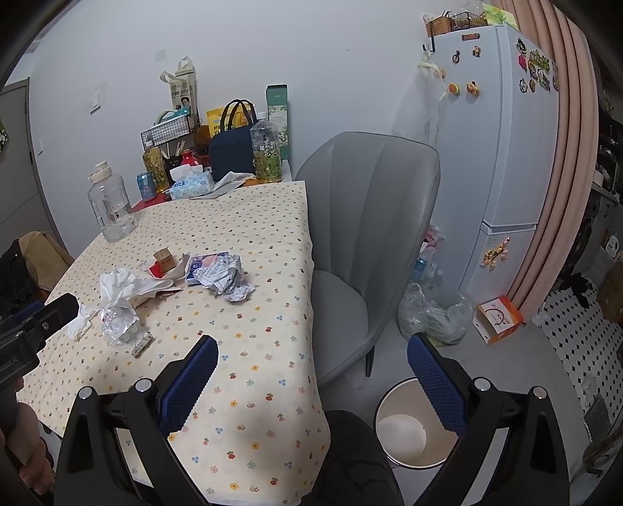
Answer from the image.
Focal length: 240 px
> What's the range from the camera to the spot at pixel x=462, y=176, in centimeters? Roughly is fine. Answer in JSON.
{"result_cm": 84}
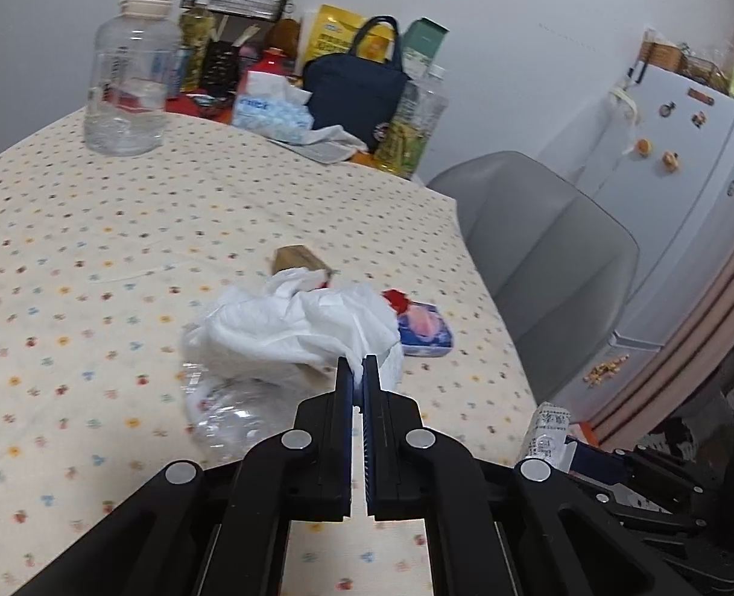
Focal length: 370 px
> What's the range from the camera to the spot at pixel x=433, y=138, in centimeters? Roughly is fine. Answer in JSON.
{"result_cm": 106}
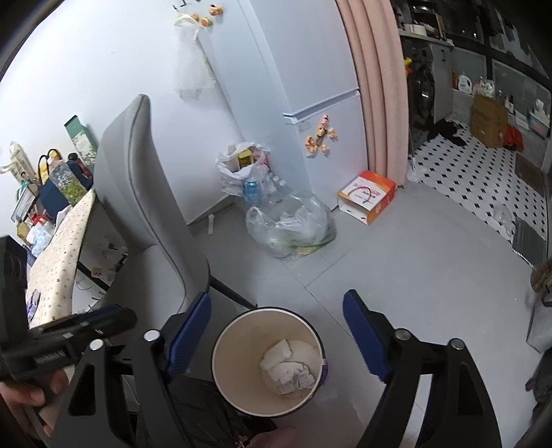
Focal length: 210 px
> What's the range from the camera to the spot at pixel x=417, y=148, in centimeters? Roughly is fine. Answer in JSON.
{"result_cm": 127}
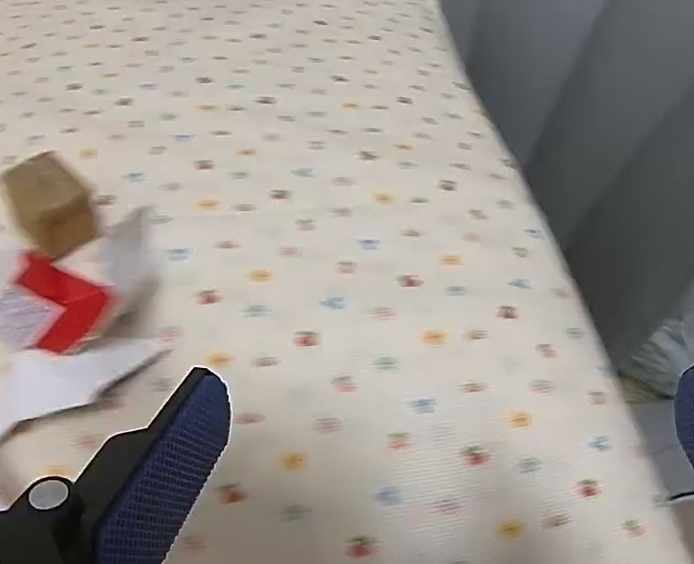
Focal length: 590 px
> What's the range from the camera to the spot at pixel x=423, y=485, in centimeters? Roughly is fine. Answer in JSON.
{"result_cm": 20}
